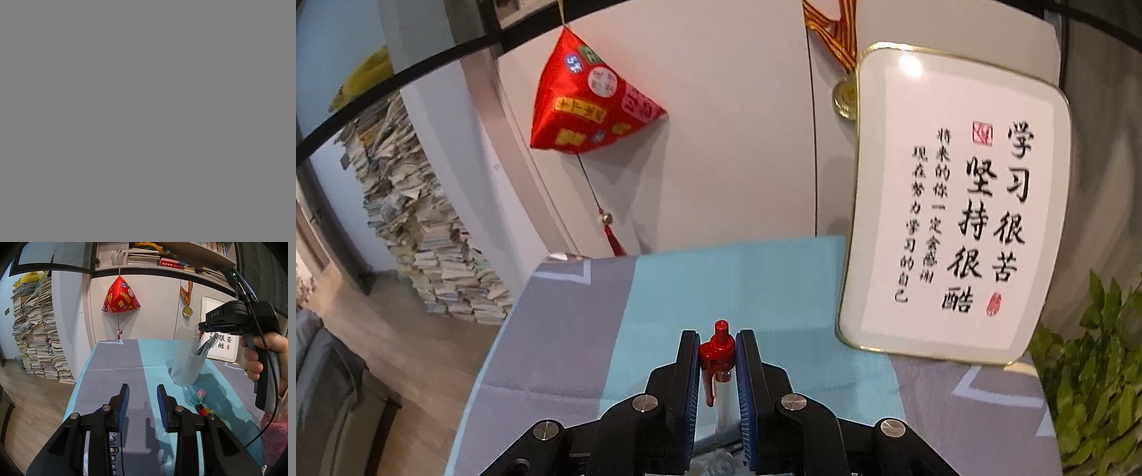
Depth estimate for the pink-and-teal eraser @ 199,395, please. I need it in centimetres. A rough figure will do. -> 22
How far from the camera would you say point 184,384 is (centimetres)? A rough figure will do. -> 25
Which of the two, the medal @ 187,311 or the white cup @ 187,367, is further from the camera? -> medal
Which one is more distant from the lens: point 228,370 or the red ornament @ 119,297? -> red ornament @ 119,297
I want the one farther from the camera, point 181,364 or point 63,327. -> point 63,327
